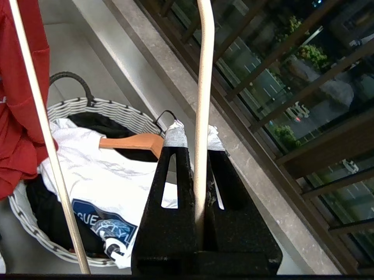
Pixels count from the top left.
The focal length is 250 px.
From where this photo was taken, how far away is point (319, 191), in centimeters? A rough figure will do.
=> 73
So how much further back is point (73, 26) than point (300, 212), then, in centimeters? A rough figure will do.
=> 32
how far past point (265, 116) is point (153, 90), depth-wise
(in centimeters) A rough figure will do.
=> 15
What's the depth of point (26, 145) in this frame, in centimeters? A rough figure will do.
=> 40
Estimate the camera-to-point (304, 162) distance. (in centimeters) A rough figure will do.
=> 75
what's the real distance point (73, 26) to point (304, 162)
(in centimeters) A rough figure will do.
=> 109
